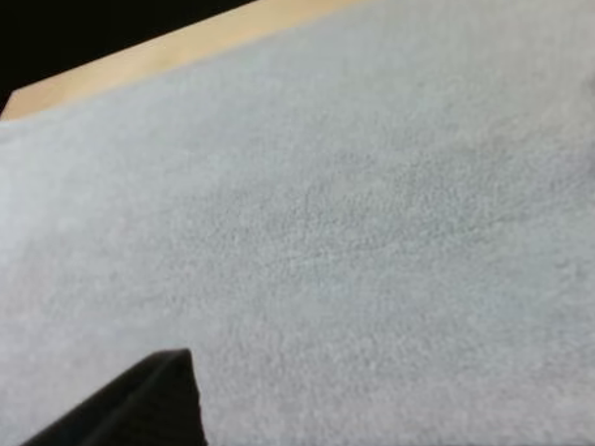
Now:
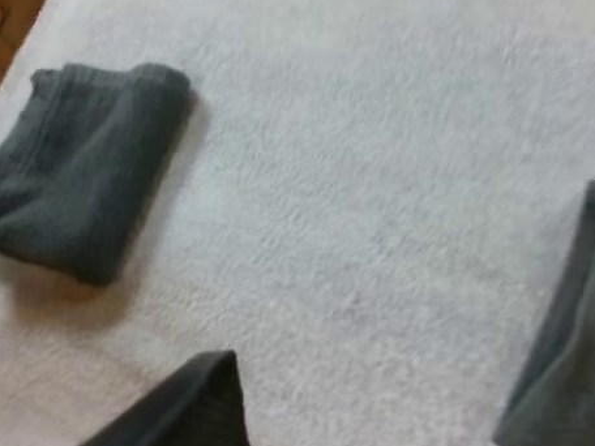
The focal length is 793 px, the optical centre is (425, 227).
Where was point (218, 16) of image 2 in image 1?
[0, 377]
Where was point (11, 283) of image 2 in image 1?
out of view
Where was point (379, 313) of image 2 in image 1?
out of view
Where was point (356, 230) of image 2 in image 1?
out of view
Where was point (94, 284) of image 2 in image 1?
out of view
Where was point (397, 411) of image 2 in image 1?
out of view
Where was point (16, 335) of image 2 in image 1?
out of view
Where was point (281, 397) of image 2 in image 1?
out of view
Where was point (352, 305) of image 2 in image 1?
out of view
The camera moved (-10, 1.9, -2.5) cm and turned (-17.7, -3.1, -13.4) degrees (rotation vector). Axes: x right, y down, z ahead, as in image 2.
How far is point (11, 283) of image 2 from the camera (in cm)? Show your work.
In image 1: out of view, so can't triangulate
Depth by eye ≈ 55.7 cm
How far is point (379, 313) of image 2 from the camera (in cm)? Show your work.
In image 1: out of view, so can't triangulate
Depth by eye ≈ 41.6 cm
